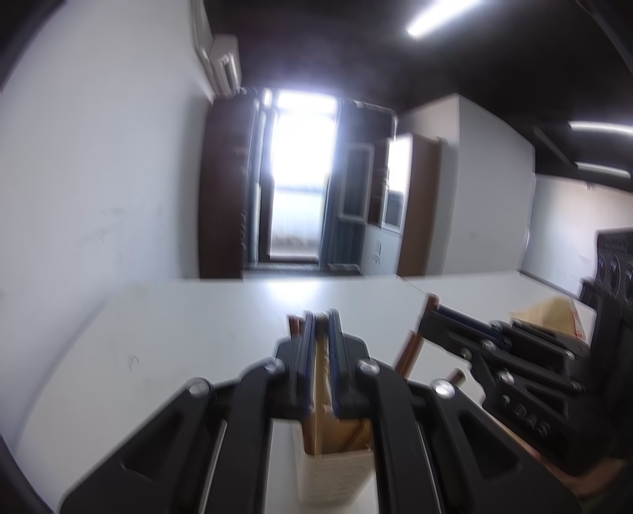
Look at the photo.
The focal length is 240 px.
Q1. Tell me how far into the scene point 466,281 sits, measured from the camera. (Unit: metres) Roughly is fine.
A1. ~1.0 metres

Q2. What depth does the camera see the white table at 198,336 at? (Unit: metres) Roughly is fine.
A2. ~0.5 metres

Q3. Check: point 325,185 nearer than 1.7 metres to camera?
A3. Nope

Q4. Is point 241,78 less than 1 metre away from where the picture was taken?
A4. Nope

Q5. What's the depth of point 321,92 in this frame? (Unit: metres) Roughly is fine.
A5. ~2.5 metres

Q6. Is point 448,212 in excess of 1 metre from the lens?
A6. Yep

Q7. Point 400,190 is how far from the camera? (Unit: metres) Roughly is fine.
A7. ~2.2 metres

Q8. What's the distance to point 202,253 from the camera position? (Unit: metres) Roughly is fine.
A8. ~2.0 metres

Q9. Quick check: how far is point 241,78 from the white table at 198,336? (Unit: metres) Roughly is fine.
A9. ~2.9 metres

